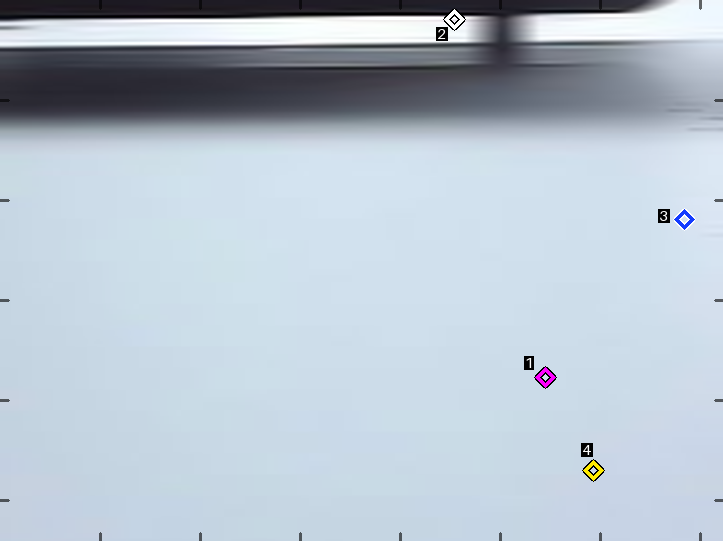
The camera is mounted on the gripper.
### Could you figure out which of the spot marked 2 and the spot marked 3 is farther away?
the spot marked 2

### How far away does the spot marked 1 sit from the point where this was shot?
16.4 inches

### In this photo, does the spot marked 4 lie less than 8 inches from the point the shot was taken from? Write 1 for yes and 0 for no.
0

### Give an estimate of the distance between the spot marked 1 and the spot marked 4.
1.9 inches

